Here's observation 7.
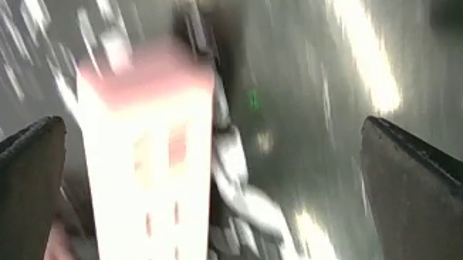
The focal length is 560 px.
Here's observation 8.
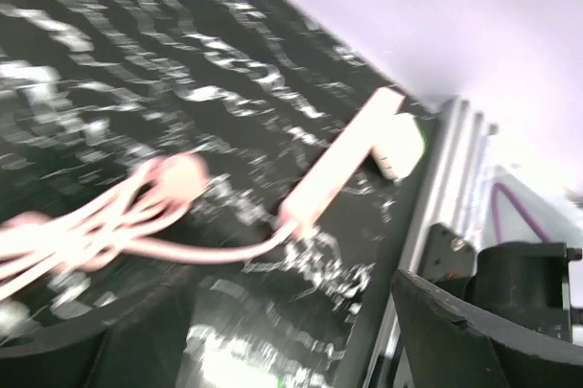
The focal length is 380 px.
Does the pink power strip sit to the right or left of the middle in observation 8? left
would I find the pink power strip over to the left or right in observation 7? left
